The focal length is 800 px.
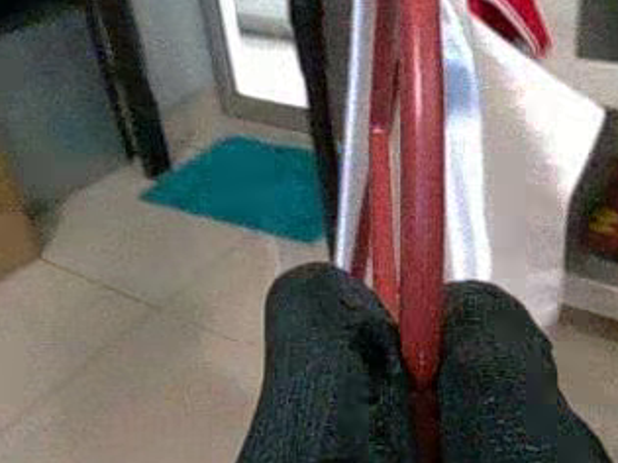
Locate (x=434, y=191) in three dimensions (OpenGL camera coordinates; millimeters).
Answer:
(14, 5, -87)

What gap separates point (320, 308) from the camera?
0.273 feet

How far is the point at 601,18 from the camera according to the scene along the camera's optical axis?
3.331ft

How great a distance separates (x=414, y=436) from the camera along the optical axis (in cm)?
7.4

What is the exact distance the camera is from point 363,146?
148 millimetres

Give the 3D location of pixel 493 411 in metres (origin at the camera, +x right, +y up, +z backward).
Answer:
(0.016, -0.016, -0.069)

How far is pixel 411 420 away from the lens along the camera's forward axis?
0.242 feet

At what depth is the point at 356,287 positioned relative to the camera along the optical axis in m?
0.090

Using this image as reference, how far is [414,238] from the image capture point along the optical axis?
85 millimetres

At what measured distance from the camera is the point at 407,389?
7.7 centimetres

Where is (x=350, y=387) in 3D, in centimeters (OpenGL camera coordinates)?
(0.4, -1.4, -7.0)

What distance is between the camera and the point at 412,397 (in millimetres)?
78
